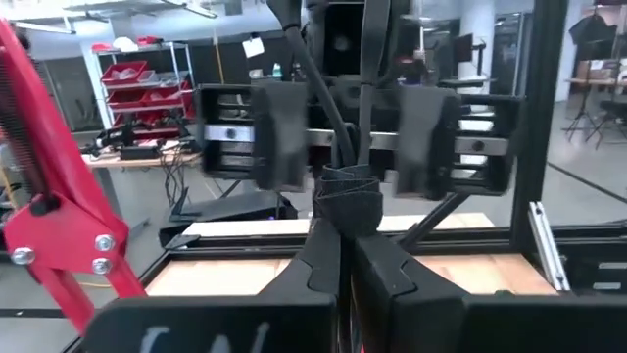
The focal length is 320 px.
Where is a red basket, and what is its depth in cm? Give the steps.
Pixel: (138, 65)
Endpoints: (103, 75), (143, 71)
Size in the image = √((143 − 103)² + (75 − 71)²) = 40 px
Real size ≈ 61.0 cm
Distance from the camera = focal length × real size ÷ size in the image = 320 × 61.0 ÷ 40 = 488.0 cm
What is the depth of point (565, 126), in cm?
414.5
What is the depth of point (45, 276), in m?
0.167
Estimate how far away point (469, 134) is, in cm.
16.5
